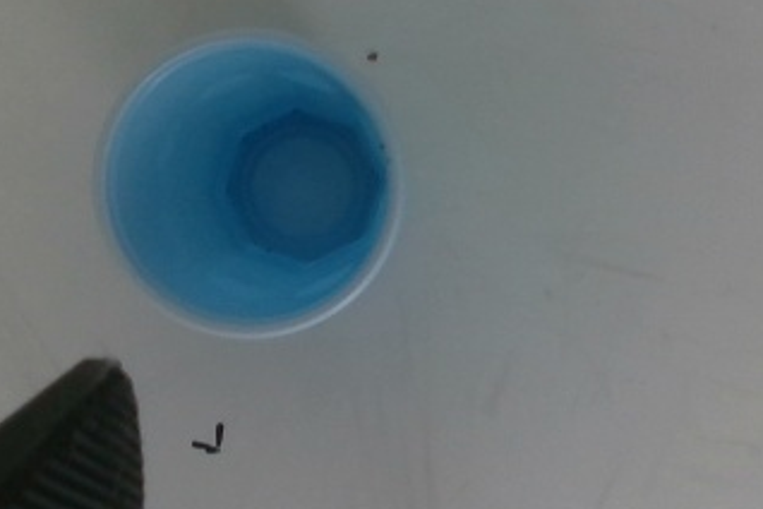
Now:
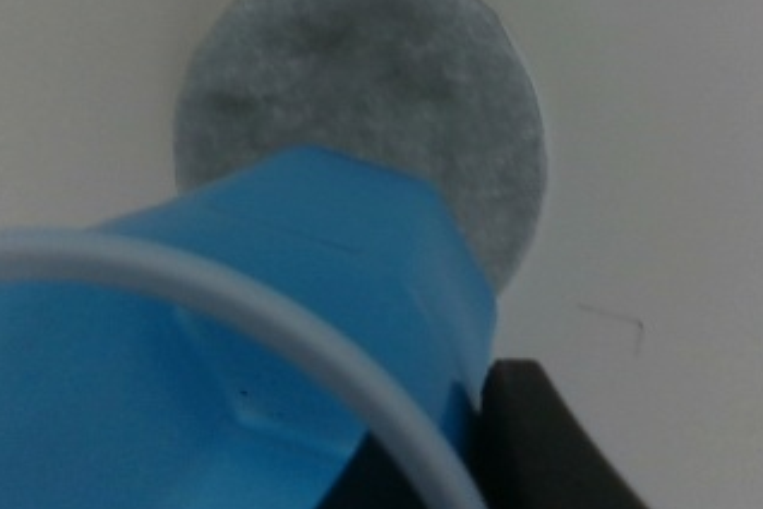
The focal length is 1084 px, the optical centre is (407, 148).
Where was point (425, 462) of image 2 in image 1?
moved
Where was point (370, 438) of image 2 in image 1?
on the gripper
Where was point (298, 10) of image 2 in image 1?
out of view
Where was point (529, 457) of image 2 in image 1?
on the gripper
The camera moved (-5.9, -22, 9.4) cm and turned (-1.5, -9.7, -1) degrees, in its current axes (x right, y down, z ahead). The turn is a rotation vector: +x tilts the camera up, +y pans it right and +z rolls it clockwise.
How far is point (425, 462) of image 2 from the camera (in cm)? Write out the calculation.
Same point in image 1: it moved, so can't triangulate
Estimated depth ≈ 9.5 cm
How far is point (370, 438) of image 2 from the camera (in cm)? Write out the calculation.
Same point in image 1: it moves with the camera, so can't triangulate
Estimated depth ≈ 9.7 cm
